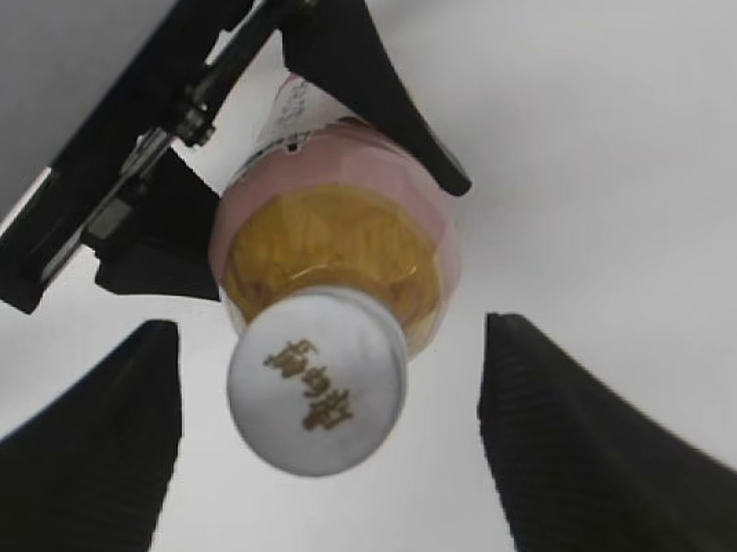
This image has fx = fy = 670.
Operator: If a level laser beam moves downward across the image from its top, which of the white round cap at 318,364 or the bottle at 334,245 does it cross first?
Robot: The bottle.
Operator: Does the bottle at 334,245 need a bigger clear spot on the shelf than the white round cap at 318,364 before the robot sets it down?
Robot: Yes.
Operator: Is a small cleared corner of the counter enough for the bottle at 334,245 if it's enough for the white round cap at 318,364?
Robot: No.
